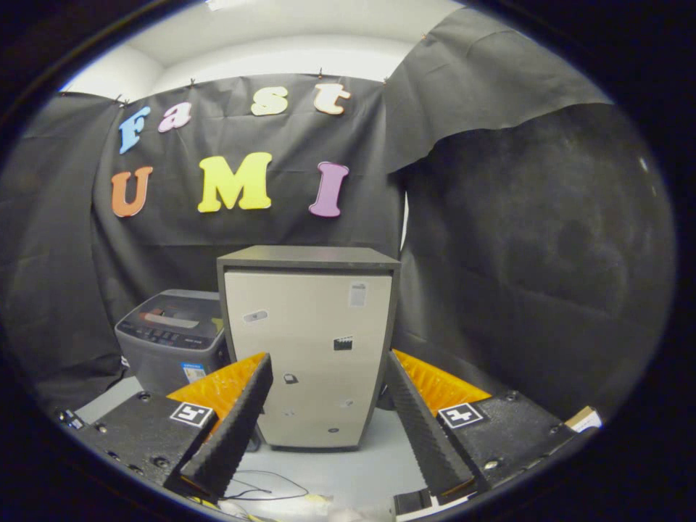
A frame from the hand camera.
I want to know how far the point at (301, 167) is from the camera. Answer in centimetres. 101
I want to know how far the tall beige cabinet at (308, 356) is from the camera. Answer in centimetres. 52
I want to know how far the washing machine at (172, 336) is from the camera. Answer in centimetres. 48
I want to know how far the point at (324, 186) is from the camera. Answer in centimetres. 105
I want to know how far the point at (262, 256) is from the camera. Answer in centimetres. 50
